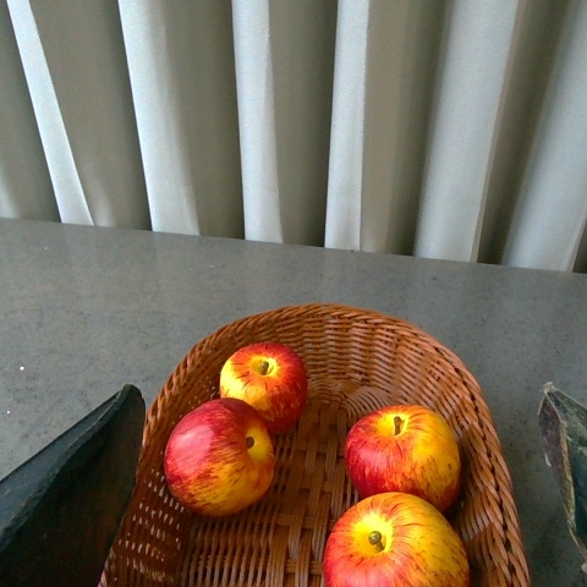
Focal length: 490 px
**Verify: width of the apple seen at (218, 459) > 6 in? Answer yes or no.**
no

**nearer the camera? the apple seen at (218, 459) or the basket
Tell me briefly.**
The apple is closer.

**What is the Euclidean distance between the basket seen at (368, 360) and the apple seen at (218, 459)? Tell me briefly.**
That's roughly 7.7 in.

